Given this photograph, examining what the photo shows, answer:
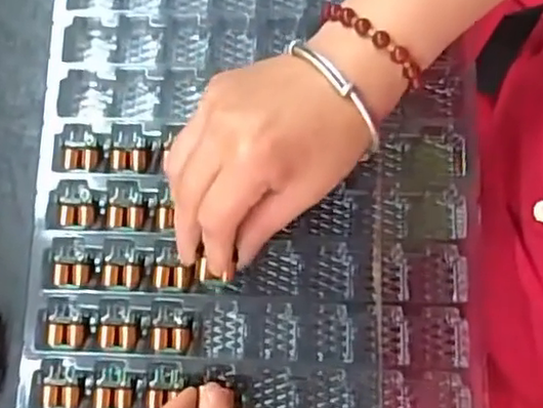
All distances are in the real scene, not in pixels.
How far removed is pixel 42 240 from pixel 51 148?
5.1 centimetres

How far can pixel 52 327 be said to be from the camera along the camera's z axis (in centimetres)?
35.7

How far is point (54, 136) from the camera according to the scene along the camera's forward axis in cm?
37.1

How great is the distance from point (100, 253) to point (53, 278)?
2.9cm

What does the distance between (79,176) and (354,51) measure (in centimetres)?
16.6

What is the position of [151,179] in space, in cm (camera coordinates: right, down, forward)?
(-6.6, -1.3, 36.6)

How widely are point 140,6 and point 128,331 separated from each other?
0.629ft

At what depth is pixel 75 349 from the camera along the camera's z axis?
1.162 ft

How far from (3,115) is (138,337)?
0.16 meters

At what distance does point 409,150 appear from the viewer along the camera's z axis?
364 millimetres

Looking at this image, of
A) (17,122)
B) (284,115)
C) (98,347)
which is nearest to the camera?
(284,115)

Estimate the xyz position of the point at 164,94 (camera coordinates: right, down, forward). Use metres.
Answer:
(-0.061, -0.062, 0.380)

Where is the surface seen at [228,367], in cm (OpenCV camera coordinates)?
(-2.2, 8.5, 34.8)

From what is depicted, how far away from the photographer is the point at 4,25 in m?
0.41

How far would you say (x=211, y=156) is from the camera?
0.979ft

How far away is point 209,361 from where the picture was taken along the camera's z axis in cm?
34.6

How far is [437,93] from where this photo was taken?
380 millimetres

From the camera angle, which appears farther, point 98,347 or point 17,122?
point 17,122

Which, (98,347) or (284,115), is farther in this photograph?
(98,347)

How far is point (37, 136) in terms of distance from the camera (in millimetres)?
392

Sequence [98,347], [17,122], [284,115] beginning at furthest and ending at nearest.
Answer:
[17,122] → [98,347] → [284,115]

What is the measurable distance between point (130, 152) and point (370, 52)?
145 millimetres
